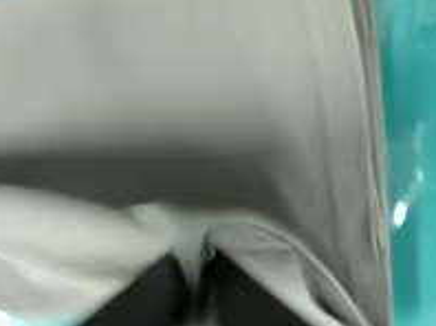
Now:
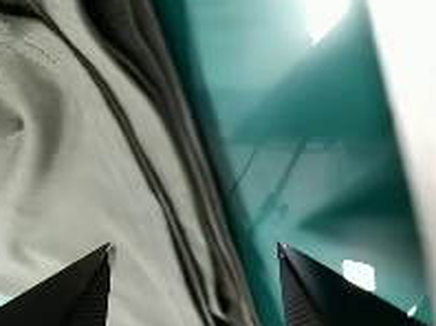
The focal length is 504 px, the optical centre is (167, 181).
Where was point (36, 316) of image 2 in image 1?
on the gripper
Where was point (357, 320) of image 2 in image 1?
on the gripper
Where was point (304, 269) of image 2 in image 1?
on the gripper
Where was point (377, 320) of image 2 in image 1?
on the gripper
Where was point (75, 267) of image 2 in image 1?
on the gripper
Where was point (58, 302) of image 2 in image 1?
on the gripper
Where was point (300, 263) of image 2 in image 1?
on the gripper
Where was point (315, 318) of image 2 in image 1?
on the gripper
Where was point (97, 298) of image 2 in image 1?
on the gripper
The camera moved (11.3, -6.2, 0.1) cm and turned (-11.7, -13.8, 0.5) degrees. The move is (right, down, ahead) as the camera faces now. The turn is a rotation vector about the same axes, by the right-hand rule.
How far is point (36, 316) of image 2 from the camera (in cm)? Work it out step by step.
Same point in image 1: it moves with the camera, so can't triangulate
Depth ≈ 11.2 cm
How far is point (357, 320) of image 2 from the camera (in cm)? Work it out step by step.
Same point in image 1: it moves with the camera, so can't triangulate
Depth ≈ 11.6 cm
